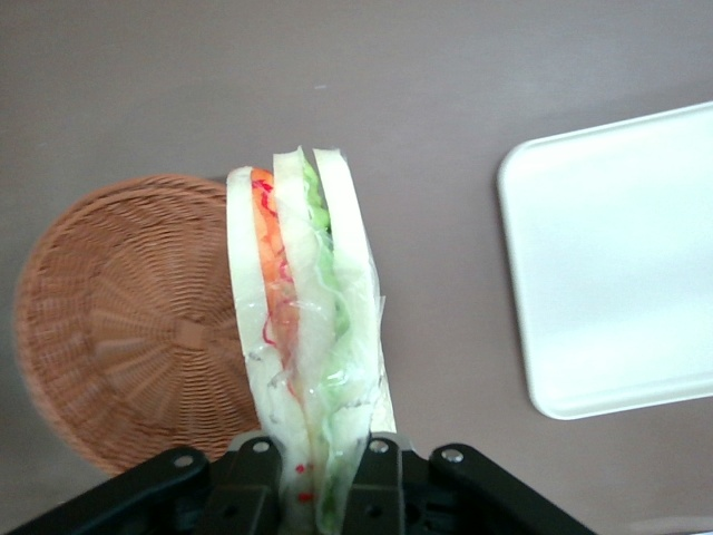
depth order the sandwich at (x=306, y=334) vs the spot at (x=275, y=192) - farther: the spot at (x=275, y=192)
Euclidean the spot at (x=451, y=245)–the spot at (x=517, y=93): 143 mm
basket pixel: (x=124, y=323)
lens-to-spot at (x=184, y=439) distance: 431 mm
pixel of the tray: (x=613, y=268)
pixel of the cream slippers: no cream slippers visible
